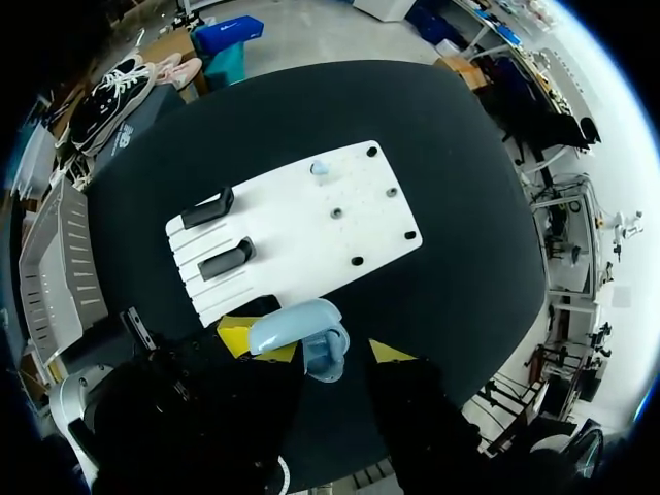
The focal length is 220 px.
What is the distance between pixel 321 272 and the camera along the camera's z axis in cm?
24.8

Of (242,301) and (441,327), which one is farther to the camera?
(441,327)

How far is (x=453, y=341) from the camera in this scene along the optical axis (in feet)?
0.999

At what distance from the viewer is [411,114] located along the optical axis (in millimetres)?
291

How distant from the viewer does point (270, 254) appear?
23.6 cm

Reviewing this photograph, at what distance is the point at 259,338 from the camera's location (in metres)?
0.086

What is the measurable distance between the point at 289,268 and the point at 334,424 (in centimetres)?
24.4

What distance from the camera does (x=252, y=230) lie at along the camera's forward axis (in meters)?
0.232

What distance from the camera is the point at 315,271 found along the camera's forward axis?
24.7cm

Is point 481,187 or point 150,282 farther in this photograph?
point 481,187

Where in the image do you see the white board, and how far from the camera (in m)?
[300,232], 0.243 m

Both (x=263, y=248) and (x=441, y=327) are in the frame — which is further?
(x=441, y=327)

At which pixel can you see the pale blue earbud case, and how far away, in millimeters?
(310, 334), 100 millimeters

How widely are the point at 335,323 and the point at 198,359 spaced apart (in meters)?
0.087

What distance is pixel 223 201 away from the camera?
202 millimetres

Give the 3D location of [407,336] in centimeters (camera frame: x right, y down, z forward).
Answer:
(10.4, 11.0, 28.2)

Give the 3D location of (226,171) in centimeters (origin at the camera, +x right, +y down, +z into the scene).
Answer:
(-13.4, -10.8, 23.1)

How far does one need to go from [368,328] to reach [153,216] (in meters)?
0.323

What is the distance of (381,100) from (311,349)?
36.1cm
